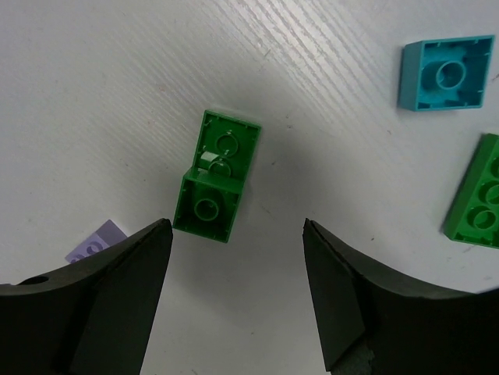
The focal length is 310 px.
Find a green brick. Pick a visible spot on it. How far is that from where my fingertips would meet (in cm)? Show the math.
Where the fingertips would meet: at (236, 226), depth ≈ 14.9 cm
Green brick: at (212, 187), depth ≈ 16.4 cm
Ahead = object depth - fingertip depth = 16.4 - 14.9 = 1.5 cm
Right of the fingertips ≈ -1.4 cm
Down from the fingertips ≈ -1.9 cm
Straight-line distance = √(ahead² + right² + down²) = √(1.5² + (-1.4)² + (-1.9)²) = 2.8 cm
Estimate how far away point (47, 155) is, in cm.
19.2
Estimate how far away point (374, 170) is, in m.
0.182
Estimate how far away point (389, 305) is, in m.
0.059
